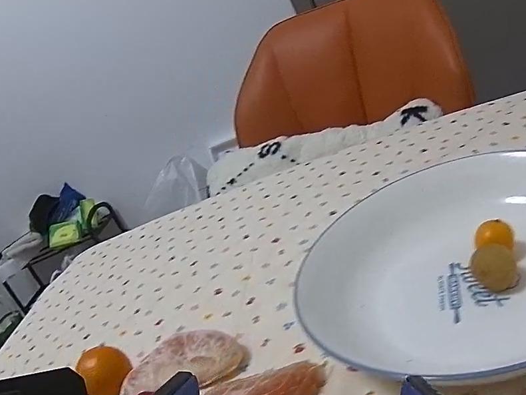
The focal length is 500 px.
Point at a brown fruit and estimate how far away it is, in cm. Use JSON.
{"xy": [495, 267], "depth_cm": 25.2}
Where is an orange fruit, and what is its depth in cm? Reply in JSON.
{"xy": [103, 366], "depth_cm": 31.3}
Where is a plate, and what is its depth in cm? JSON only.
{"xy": [388, 294], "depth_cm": 30.0}
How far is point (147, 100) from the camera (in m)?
1.763
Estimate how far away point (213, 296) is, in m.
0.399
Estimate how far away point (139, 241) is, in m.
0.591
